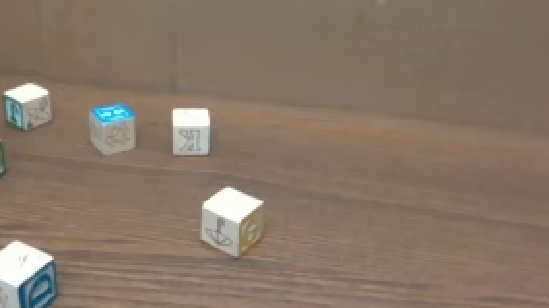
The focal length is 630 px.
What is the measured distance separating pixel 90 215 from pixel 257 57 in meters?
0.256

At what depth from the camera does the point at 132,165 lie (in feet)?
1.664

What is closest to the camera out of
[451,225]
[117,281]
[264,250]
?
[117,281]

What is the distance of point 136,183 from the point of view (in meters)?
0.483

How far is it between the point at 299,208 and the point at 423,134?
0.606ft

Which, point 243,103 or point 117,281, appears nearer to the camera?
point 117,281

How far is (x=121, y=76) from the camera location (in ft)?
2.127

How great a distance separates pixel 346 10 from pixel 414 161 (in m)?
0.156

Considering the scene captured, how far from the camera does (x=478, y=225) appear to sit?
0.469 metres

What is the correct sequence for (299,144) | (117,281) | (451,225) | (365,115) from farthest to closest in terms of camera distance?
1. (365,115)
2. (299,144)
3. (451,225)
4. (117,281)

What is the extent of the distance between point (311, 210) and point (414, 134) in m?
0.174

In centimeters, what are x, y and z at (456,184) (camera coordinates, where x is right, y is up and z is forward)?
(14.3, -2.4, 51.9)

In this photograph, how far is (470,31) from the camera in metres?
0.589

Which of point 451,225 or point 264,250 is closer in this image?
point 264,250

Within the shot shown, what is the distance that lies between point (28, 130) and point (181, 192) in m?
0.171

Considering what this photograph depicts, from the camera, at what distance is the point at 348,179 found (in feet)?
1.689

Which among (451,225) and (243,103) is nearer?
(451,225)

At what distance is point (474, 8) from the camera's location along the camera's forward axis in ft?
1.897

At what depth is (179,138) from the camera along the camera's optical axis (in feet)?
1.702

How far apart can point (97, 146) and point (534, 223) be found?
34.6 centimetres

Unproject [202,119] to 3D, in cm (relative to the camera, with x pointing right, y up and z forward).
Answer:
(-6.0, 2.9, 52.1)

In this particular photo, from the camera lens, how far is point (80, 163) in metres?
0.504

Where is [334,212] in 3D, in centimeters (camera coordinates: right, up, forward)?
(4.3, -4.2, 47.0)
